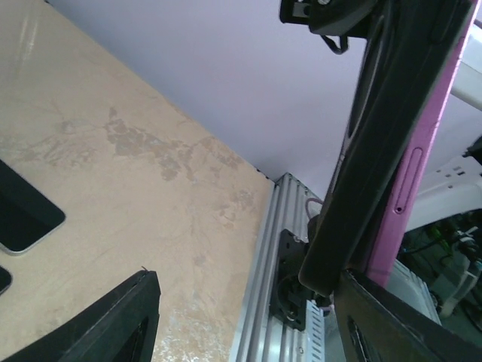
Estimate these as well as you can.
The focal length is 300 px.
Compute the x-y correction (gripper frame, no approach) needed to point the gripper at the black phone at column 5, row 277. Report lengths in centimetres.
22.5 left, then 12.8 down
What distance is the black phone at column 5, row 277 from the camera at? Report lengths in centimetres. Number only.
27.4
